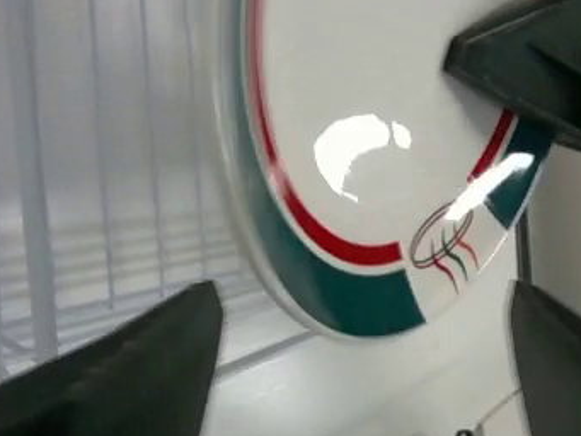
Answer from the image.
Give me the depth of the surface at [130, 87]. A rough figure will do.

37 cm

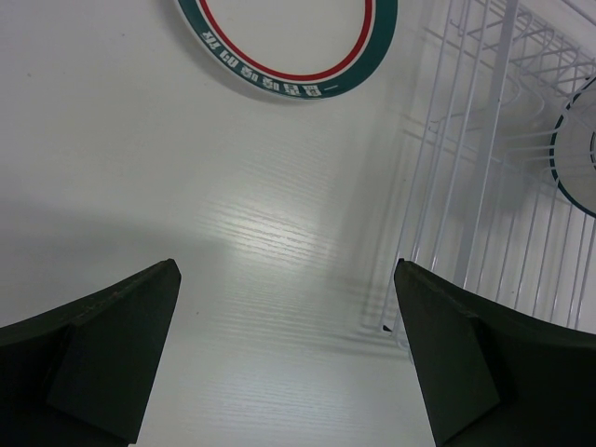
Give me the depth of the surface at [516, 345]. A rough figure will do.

7 cm

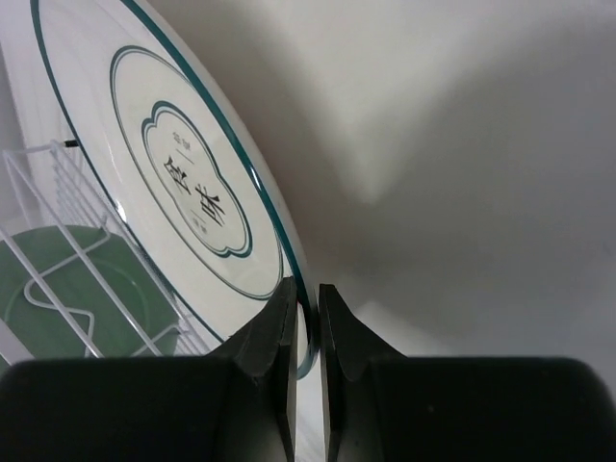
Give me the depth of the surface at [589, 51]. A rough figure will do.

7 cm

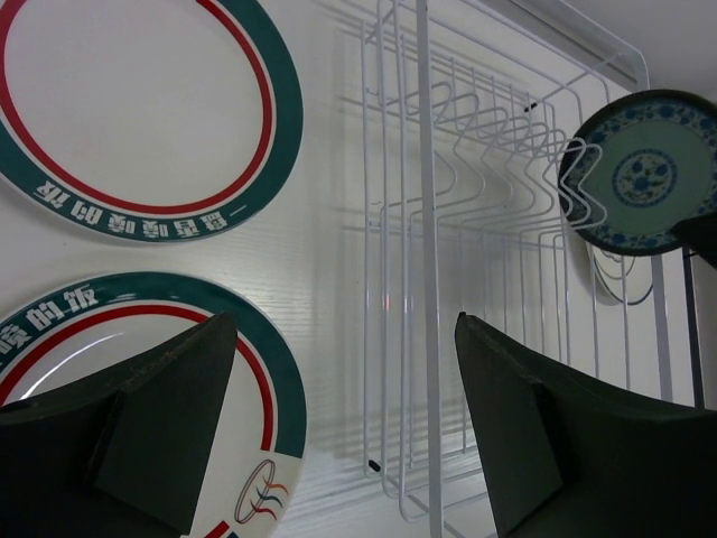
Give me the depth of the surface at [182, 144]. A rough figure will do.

28 cm

